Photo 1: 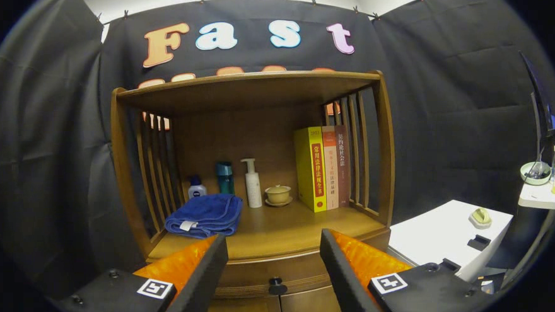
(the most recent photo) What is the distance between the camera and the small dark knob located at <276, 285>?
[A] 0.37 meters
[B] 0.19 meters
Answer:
[A]
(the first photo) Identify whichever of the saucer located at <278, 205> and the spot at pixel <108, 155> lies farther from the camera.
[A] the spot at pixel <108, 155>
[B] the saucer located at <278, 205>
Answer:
[A]
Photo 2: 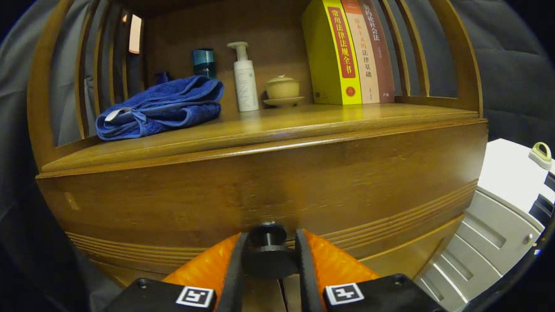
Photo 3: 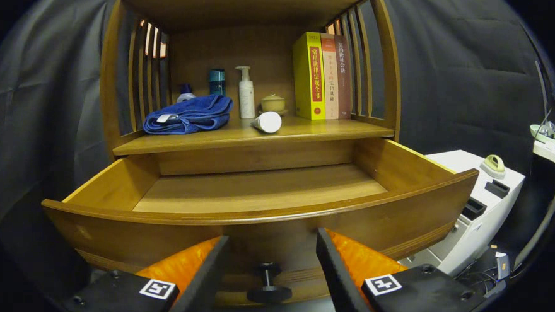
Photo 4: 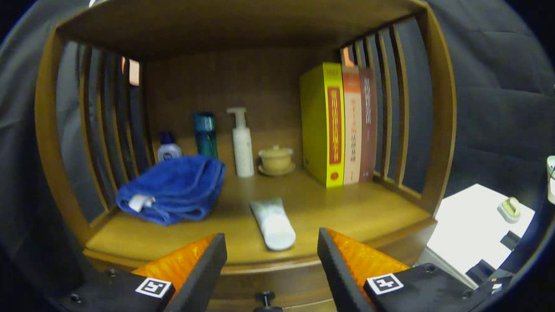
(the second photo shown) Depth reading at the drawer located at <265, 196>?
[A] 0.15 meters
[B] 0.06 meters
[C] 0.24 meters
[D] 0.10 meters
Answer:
[A]
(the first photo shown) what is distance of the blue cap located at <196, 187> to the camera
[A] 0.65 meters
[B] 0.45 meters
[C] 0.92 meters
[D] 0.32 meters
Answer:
[A]
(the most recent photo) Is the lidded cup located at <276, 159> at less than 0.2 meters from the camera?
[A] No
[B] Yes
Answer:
[A]
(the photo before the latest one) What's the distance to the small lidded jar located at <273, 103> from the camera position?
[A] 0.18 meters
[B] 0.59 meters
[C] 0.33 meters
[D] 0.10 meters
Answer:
[B]
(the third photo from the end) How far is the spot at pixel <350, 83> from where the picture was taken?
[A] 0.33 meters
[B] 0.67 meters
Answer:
[A]
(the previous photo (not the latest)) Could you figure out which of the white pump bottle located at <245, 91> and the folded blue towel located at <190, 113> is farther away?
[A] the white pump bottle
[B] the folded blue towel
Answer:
[A]
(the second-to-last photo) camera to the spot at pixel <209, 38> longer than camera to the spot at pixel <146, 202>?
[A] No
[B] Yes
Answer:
[B]
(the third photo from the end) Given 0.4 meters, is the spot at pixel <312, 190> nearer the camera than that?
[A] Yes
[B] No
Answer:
[A]
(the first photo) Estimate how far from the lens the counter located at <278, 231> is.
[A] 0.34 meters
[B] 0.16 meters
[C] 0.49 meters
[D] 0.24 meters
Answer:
[C]
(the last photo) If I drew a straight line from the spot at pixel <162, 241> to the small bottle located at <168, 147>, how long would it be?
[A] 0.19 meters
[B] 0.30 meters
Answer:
[B]
